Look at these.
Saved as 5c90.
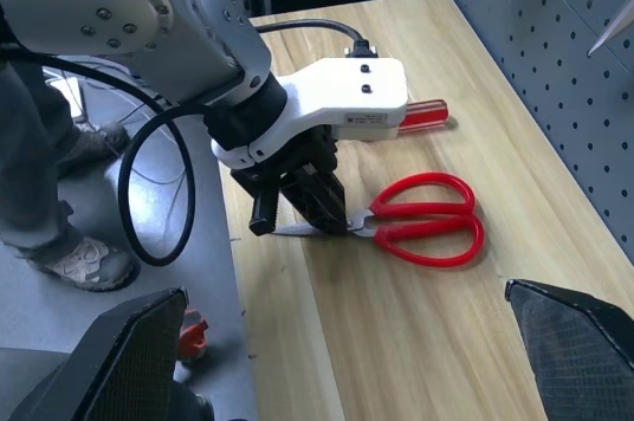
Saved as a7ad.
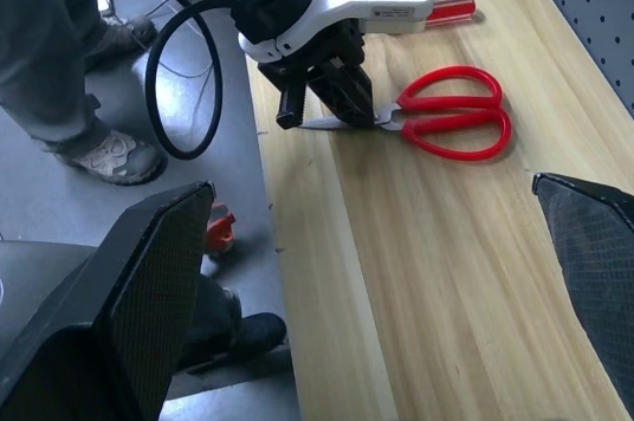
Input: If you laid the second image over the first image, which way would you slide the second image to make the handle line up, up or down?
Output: down
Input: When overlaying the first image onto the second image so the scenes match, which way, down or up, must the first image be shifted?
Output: up
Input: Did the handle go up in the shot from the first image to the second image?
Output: yes
